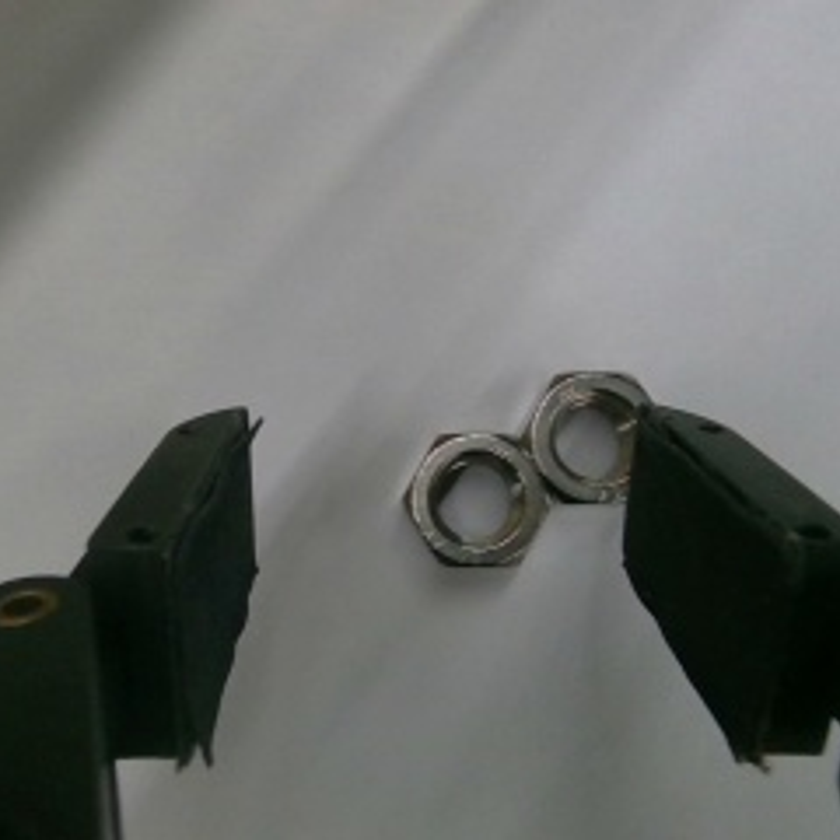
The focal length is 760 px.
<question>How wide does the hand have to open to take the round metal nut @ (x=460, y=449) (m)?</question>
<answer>0.022</answer>
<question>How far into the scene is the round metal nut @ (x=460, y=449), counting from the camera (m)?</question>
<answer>0.124</answer>
